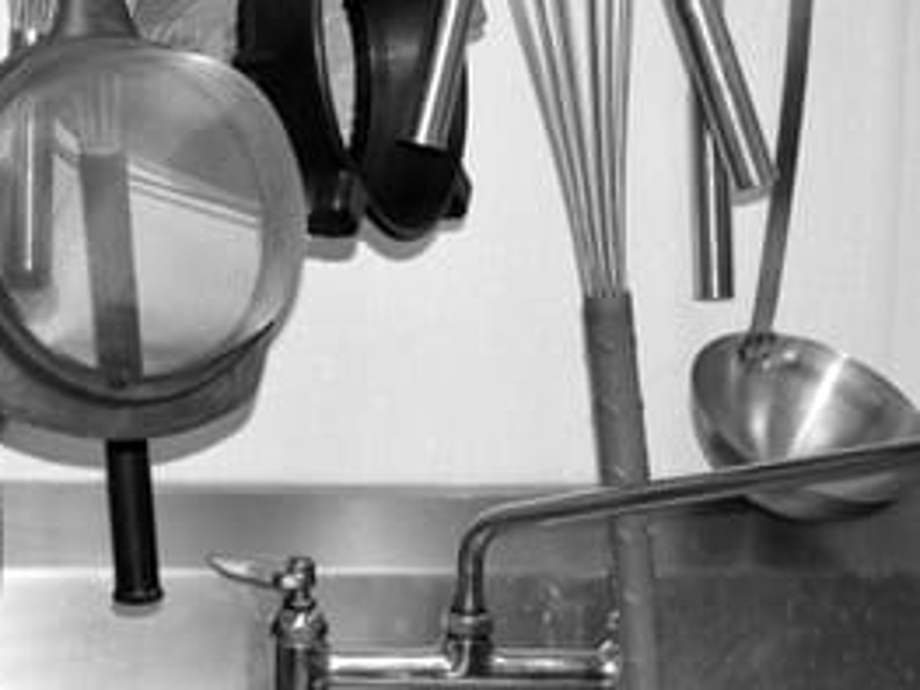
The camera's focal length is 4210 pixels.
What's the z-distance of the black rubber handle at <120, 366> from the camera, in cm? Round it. Roughly 191 cm.
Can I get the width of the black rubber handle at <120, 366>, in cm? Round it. Roughly 2 cm.
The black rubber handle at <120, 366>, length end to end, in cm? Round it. Roughly 21 cm.
